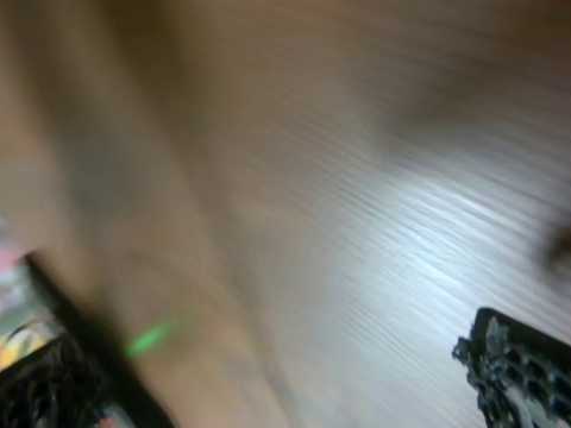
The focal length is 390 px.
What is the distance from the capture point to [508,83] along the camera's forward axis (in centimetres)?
9.8

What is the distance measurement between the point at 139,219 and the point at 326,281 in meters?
0.143

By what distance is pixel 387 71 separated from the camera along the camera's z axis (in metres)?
0.115

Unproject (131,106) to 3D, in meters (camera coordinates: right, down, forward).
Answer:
(-0.085, -0.059, 0.207)

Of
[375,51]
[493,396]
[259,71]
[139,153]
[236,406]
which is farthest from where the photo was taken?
[236,406]

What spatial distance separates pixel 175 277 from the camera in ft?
0.797

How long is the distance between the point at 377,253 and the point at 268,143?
0.196 ft

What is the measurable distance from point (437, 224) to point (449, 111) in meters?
0.034

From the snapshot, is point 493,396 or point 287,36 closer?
point 493,396

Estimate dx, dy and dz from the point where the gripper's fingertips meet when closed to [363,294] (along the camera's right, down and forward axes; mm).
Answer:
(36, -4, 56)

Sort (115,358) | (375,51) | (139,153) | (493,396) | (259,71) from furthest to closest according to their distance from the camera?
(115,358) > (139,153) > (259,71) > (375,51) > (493,396)

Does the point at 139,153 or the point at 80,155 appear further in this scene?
the point at 80,155

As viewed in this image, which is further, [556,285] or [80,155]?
[80,155]

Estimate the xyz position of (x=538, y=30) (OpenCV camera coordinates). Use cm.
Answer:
(5.7, -4.2, 9.0)

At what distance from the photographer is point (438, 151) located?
114mm

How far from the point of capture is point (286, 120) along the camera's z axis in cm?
14.4

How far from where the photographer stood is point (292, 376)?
19.9 centimetres

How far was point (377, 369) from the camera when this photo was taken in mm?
159

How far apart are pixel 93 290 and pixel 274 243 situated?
0.875 feet

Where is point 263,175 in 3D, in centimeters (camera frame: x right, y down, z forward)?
(-0.9, -1.6, 16.1)

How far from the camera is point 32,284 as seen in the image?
1.495ft

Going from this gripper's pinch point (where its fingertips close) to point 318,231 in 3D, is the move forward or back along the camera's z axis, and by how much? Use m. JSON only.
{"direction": "forward", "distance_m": 0.059}

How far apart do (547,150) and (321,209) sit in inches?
2.87

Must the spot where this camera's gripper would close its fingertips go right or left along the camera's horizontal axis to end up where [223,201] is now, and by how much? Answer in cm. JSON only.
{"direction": "left", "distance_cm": 2.4}

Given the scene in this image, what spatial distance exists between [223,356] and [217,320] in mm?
28

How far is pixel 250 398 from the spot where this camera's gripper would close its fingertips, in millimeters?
163

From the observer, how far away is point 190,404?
30.1cm
